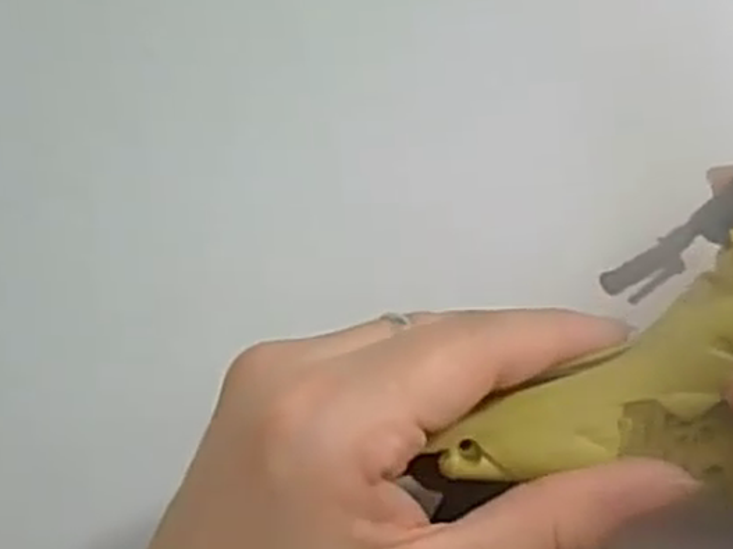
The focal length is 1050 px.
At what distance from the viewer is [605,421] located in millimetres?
202

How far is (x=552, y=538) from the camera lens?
19.2 centimetres

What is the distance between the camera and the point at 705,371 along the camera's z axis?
19.9cm

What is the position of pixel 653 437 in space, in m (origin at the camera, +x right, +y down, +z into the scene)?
(0.057, 0.032, 0.207)

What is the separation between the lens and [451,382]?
0.192 meters

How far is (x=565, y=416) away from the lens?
20.3cm

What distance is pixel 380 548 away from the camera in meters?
0.188

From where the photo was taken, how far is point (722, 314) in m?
0.199

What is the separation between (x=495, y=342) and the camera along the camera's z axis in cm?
19.8

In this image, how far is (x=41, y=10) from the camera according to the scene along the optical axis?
0.943 ft
